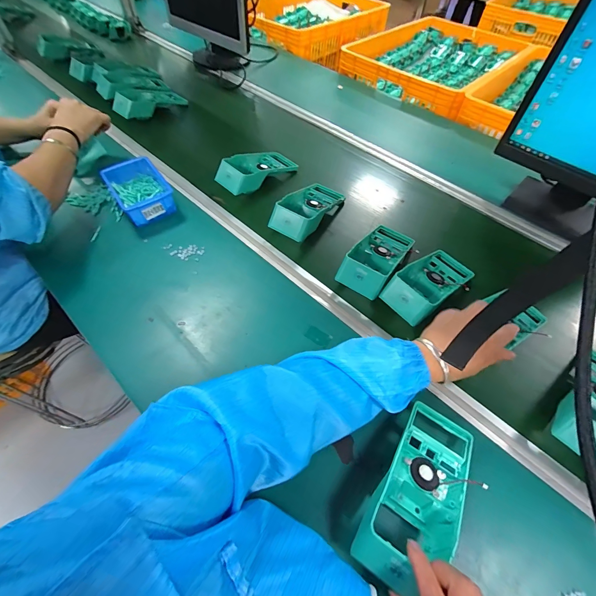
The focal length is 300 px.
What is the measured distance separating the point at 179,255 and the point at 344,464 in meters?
0.442

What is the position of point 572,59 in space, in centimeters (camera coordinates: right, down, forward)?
(48.0, -41.7, 52.0)

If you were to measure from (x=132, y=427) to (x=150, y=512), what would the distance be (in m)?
0.089

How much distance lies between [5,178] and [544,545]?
2.761ft

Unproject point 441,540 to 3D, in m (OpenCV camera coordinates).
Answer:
(0.152, 0.255, 0.316)

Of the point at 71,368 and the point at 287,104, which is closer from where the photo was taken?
the point at 287,104

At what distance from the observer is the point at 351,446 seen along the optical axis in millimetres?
393

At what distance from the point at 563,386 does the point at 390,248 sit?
346 millimetres

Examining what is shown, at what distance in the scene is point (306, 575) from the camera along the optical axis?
0.249 metres

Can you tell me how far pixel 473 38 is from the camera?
1.270 m

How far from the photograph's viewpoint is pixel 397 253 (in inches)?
22.00

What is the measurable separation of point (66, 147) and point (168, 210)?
0.204 meters

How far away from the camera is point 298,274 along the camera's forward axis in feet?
1.814

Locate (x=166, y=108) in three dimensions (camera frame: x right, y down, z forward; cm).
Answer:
(-38.2, -55.4, 88.9)

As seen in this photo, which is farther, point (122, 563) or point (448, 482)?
point (448, 482)

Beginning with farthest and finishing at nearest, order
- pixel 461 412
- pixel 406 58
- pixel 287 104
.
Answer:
pixel 406 58 > pixel 287 104 > pixel 461 412

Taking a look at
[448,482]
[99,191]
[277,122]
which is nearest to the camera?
[448,482]

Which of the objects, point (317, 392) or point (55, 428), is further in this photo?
point (55, 428)

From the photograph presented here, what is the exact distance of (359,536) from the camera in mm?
310

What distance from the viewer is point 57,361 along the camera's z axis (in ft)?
3.739

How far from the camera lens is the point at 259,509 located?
0.284 metres

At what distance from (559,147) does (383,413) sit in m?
0.655

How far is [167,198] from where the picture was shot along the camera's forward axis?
60.3cm
